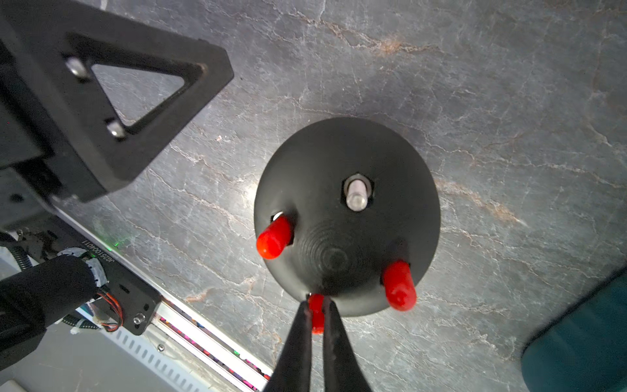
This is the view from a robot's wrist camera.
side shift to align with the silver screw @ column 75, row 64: 0.087 meters to the left
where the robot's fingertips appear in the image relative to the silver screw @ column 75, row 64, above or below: below
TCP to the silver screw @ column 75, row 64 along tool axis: 0.026 meters
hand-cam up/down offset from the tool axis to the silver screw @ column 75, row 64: 0.090 meters up
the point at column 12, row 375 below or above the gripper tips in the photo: below
